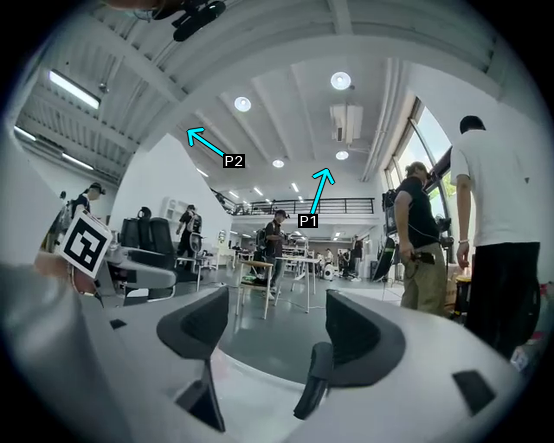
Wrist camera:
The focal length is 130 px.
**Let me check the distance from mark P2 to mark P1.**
23.2 feet

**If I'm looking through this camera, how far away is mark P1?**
20.4 feet

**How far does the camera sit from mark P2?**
15.2 feet

